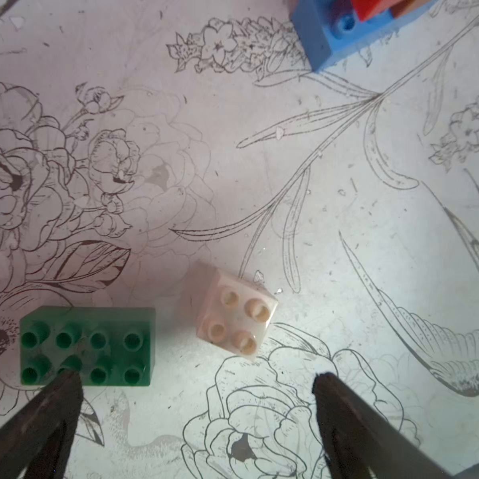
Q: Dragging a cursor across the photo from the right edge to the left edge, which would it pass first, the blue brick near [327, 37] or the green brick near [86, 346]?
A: the blue brick
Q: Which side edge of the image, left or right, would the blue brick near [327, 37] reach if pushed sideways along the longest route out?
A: left
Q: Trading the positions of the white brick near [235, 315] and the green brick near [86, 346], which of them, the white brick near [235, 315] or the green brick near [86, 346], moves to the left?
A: the white brick
